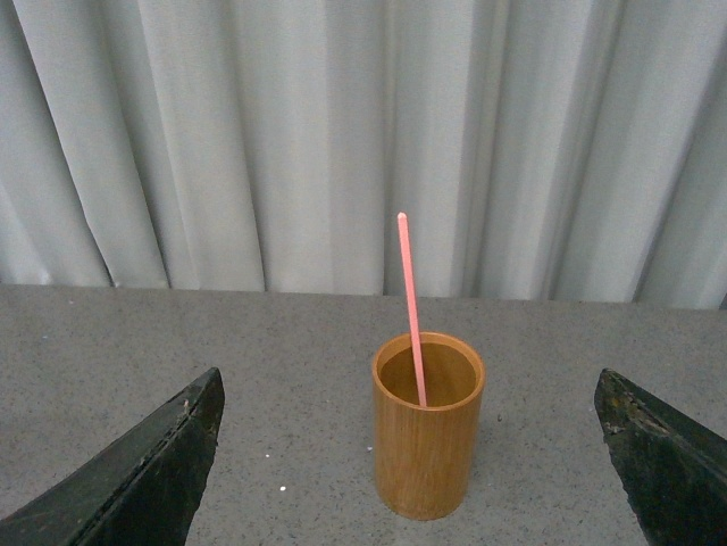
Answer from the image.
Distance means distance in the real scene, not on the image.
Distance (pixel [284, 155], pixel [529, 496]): 17.8 in.
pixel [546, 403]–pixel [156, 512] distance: 18.1 in.
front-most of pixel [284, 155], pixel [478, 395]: Pixel [478, 395].
